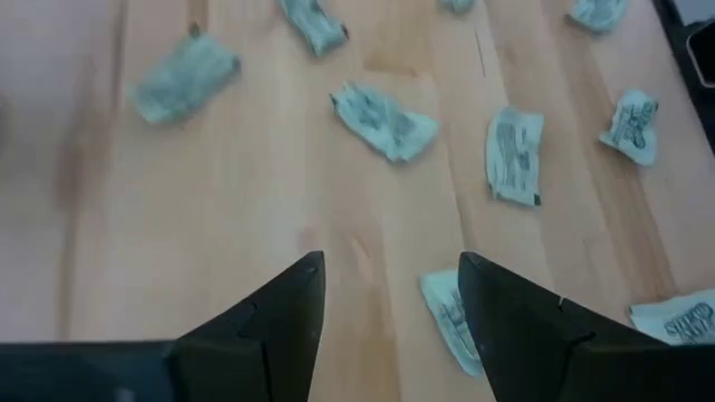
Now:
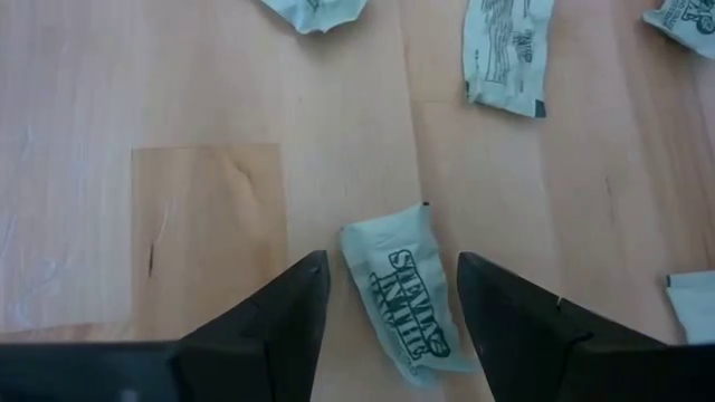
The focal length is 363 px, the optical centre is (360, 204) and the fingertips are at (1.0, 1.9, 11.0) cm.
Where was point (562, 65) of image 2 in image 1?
[549, 171]
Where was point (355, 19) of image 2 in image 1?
[422, 150]
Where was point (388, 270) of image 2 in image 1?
[451, 301]
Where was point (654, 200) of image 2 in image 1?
[616, 256]
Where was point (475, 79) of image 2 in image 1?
[495, 183]
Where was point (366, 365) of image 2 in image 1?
[440, 362]
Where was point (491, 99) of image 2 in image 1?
[506, 196]
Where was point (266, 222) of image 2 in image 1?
[375, 275]
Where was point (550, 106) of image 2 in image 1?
[543, 198]
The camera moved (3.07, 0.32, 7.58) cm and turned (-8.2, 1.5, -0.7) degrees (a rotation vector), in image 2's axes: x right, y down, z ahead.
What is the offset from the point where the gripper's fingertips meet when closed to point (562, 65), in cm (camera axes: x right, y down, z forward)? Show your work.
In image 1: (549, 171)
Lens distortion: small
Without the rotation = (549, 171) rotated by (8.2, -1.5, 0.7) degrees = (542, 121)
Disparity in y = 121 - 65 = 56 px
Pixels from centre = 121 - 204 = -83 px
Depth = (focal length · move down - pixels from centre · move ahead) / disparity = (363 · 0.32 - (-83) · 7.58) / 56 = (116.16 - (-629.14)) / 56 = 745.3 / 56 = 13.3 cm
Right of the camera = (x - centre x) · depth / focal length = (562 - 360) · 13.3 / 363 = 7.4 cm
Down from the camera = (y - centre y) · depth / focal length = (65 - 204) · 13.3 / 363 = -5.1 cm
Offset = (right, down, depth) - fingertips = (7.4, -5.1, 13.3) - (1.0, 1.9, 11.0) = (6.4, -7.0, 2.3) cm
Would the fingertips close on that exact spot? no
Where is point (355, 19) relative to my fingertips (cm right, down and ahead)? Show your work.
In image 1: (422, 150)
Lens distortion: small
Without the rotation = (422, 150) rotated by (8.2, -1.5, 0.7) degrees = (415, 96)
Disparity in y = 96 - 19 = 77 px
Pixels from centre = 96 - 204 = -108 px
Depth = (focal length · move down - pixels from centre · move ahead) / disparity = (363 · 0.32 - (-108) · 7.58) / 77 = (116.16 - (-818.64)) / 77 = 934.8 / 77 = 12.1 cm
Right of the camera = (x - centre x) · depth / focal length = (355 - 360) · 12.1 / 363 = -0.2 cm
Down from the camera = (y - centre y) · depth / focal length = (19 - 204) · 12.1 / 363 = -6.2 cm
Offset = (right, down, depth) - fingertips = (-0.2, -6.2, 12.1) - (1.0, 1.9, 11.0) = (-1.2, -8.1, 1.1) cm
Would the fingertips close on that exact spot? no
